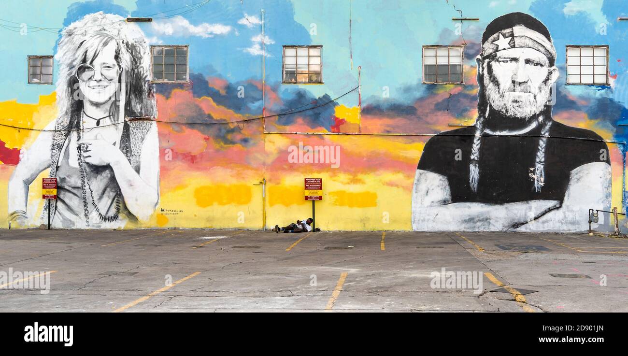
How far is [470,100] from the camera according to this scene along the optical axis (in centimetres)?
2289

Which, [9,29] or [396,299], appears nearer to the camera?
[396,299]

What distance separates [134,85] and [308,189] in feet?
28.3

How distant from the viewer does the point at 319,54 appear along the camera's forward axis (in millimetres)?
23406

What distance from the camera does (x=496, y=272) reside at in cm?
1192

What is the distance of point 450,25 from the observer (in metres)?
23.1

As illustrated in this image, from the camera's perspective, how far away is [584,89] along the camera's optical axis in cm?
2272

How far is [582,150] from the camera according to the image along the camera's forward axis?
2266cm

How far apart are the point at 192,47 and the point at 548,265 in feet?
54.9

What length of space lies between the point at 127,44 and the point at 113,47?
25.2 inches

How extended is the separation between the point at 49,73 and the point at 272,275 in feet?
57.9

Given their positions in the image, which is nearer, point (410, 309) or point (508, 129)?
point (410, 309)

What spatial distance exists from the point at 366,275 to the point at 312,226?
37.0 feet

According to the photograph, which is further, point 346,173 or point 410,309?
point 346,173

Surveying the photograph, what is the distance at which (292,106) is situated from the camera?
23188 millimetres

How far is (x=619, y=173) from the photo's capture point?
2261 cm

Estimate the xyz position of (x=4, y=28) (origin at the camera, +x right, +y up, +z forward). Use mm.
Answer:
(-13488, 6497, 24625)

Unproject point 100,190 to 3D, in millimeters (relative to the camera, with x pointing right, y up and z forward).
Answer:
(-8950, -526, 23688)

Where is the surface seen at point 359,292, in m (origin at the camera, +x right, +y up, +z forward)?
(0.77, -1.95, 9.62)

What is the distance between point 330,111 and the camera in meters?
23.1

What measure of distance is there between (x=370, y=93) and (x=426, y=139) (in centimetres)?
295
